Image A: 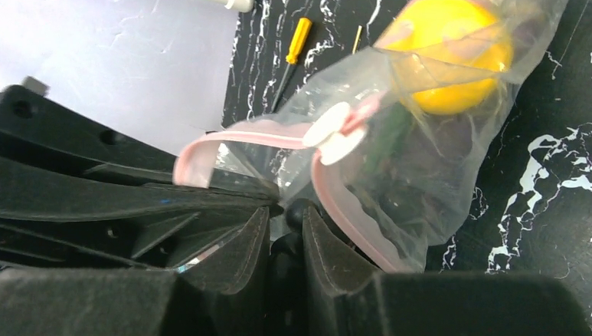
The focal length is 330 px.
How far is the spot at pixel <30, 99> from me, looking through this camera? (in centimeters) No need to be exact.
13
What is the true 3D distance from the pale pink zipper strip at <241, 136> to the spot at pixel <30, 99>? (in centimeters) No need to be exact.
9
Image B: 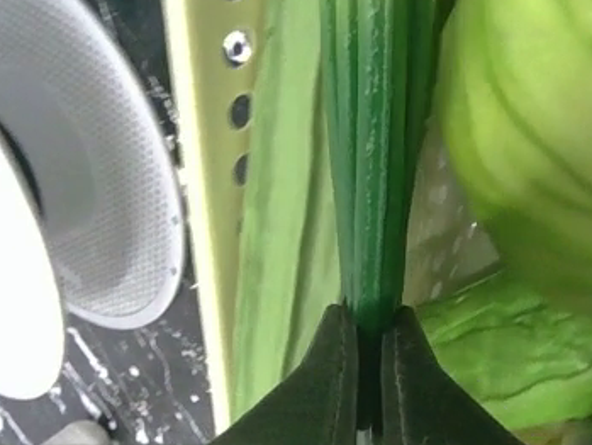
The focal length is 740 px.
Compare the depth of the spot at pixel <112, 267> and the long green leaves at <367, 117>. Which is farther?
spot at pixel <112, 267>
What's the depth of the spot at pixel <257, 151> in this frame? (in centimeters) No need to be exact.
16
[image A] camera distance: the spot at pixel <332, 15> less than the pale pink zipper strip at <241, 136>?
No.
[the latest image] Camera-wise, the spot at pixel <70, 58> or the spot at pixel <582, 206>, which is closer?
spot at pixel <582, 206>
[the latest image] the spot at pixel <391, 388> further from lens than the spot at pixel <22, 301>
No.
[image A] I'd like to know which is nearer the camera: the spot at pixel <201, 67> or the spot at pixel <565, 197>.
spot at pixel <565, 197>
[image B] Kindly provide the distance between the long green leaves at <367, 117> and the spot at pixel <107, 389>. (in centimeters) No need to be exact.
39
